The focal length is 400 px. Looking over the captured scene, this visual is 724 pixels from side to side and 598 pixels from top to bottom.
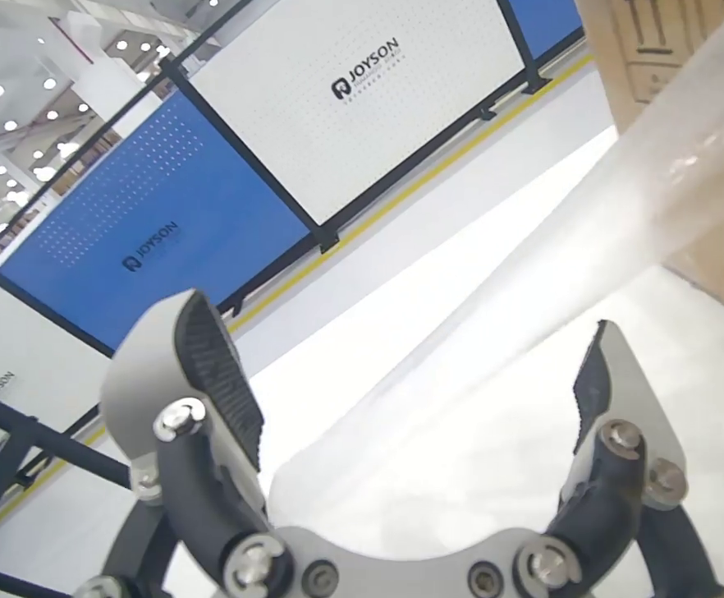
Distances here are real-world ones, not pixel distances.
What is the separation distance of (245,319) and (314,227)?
0.69m

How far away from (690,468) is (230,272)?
2.44m

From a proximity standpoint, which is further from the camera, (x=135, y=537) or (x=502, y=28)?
(x=502, y=28)

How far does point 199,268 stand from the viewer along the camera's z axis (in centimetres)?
234.2

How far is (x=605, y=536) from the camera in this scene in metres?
0.06

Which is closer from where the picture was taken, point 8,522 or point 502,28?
point 502,28

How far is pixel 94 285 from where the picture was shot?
227.7cm

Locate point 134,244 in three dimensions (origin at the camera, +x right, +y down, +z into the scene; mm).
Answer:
(-1221, -293, 2202)

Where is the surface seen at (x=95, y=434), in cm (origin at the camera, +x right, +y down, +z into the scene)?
(-171.7, 87.5, 262.0)

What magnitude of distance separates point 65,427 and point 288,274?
189.2 centimetres

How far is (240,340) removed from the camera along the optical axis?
7.369 feet

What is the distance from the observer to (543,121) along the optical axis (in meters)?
1.79

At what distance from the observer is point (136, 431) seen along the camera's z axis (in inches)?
3.28

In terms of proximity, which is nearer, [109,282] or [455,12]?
[455,12]

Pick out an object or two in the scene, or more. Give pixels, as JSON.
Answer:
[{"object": "clear film strip", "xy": [690, 158]}]

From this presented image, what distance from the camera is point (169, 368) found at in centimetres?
8.4

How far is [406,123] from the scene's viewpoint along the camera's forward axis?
213.3 centimetres

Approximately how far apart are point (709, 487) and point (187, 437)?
0.18 m
